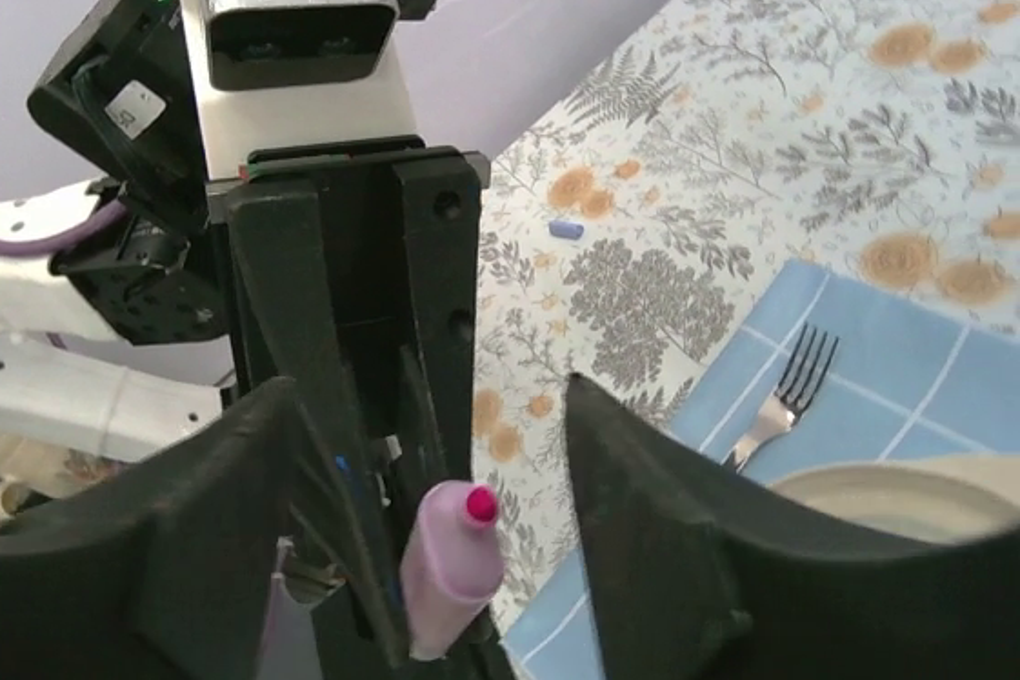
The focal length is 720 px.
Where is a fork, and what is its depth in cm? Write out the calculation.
Pixel: (815, 348)
Edges: (750, 461), (826, 333)
Size in pixels = √((826 − 750)² + (461 − 333)²) = 149 px
Real size ≈ 8.8 cm
Distance = focal length × real size / size in pixels = 720 × 8.8 / 149 = 42.5 cm
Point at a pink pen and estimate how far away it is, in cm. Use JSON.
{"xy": [451, 562], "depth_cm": 13.0}
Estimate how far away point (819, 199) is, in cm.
47.6
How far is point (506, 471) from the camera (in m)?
0.521
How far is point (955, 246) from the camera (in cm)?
40.5
